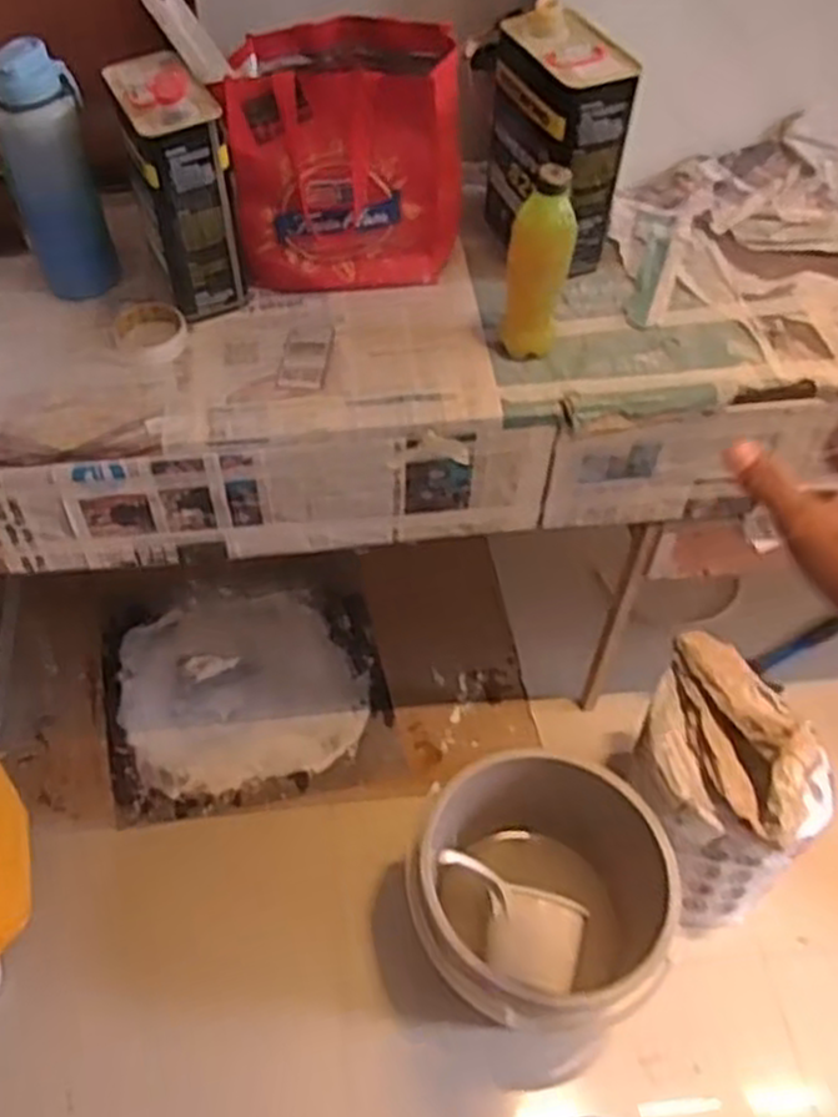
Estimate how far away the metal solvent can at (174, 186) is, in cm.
105.4
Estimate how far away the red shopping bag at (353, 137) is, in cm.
107.9
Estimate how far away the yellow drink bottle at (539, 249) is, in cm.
96.7
